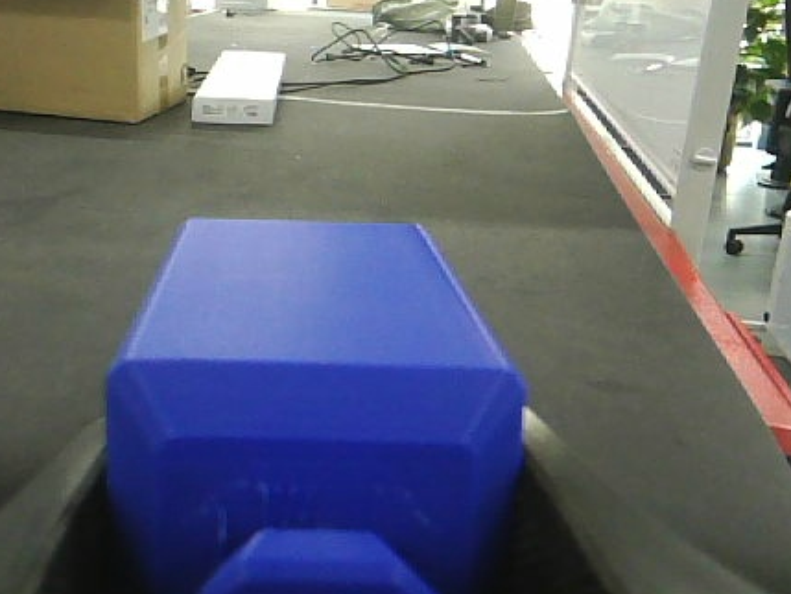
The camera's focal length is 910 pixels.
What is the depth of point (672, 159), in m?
1.194
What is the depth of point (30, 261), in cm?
90.9
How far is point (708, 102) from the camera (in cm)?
103.6
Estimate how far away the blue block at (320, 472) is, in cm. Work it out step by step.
Actual size: about 4.5 cm
Edge pixels: (107, 472), (519, 472)
Apparent size = 519 - 107 = 412 px
Depth = focal length * actual size / apparent size = 910 * 4.5 / 412 = 9.9 cm
